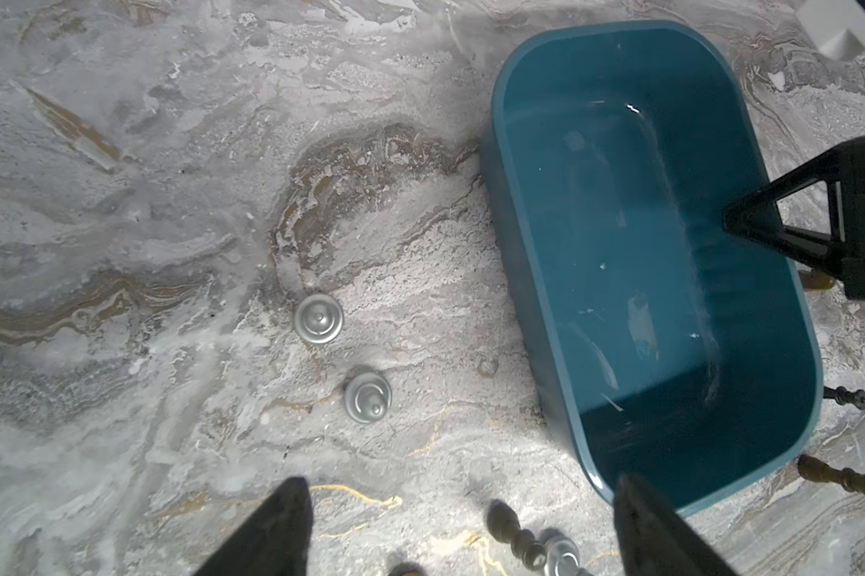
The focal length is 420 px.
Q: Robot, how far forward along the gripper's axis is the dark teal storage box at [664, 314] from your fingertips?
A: 18.5 cm
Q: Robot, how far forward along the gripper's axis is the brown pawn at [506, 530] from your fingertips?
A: 7.8 cm
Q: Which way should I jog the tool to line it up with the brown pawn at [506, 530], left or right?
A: right
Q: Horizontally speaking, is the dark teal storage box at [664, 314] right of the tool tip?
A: yep
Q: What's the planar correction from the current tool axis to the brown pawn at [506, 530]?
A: right by 2.1 cm / down by 13.4 cm
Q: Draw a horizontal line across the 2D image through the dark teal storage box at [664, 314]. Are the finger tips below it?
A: yep
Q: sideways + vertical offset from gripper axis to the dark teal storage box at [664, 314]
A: right by 13.9 cm / down by 7.4 cm
